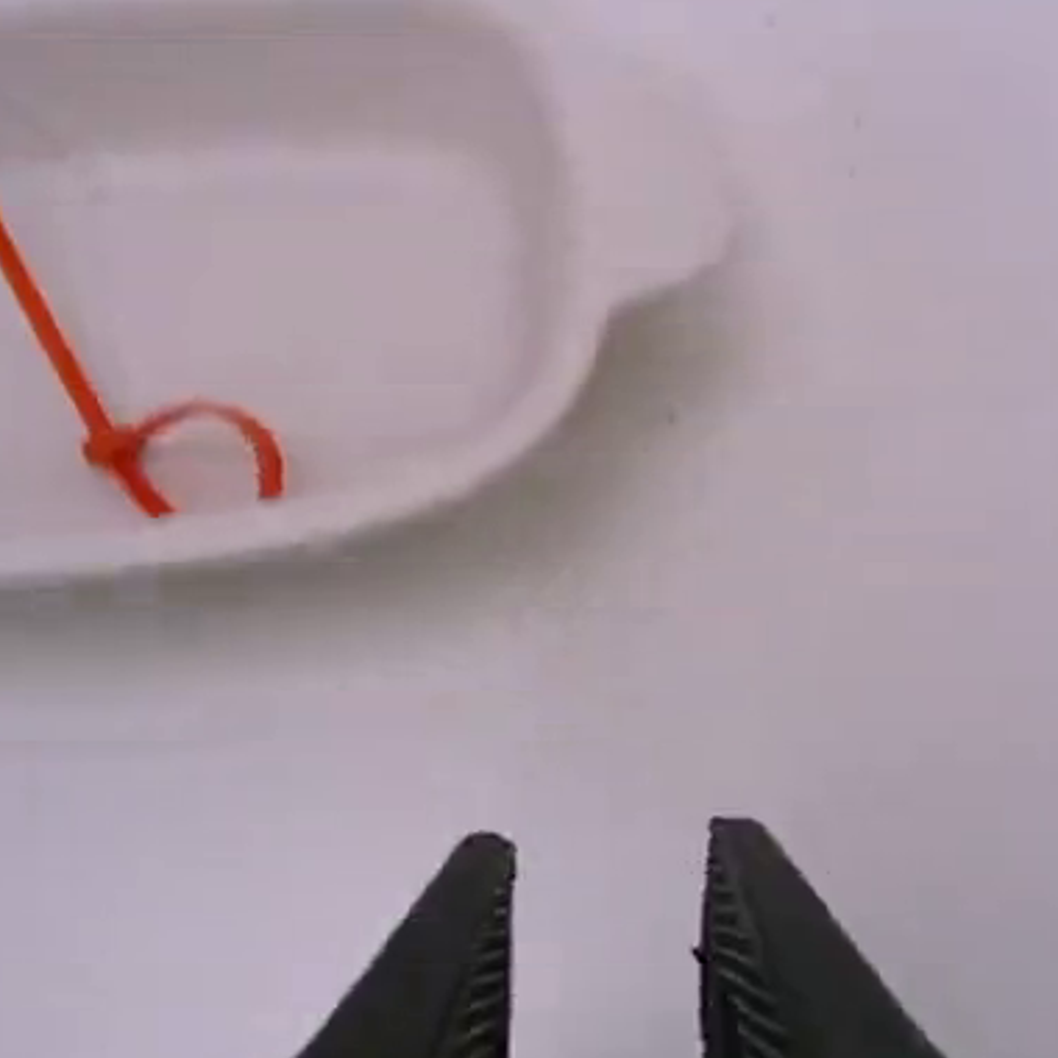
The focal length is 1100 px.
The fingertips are 92mm off the table.
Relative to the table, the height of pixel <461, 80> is 22mm.
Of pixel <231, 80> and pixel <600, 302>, pixel <231, 80> is lower.
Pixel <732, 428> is 0mm above the table.
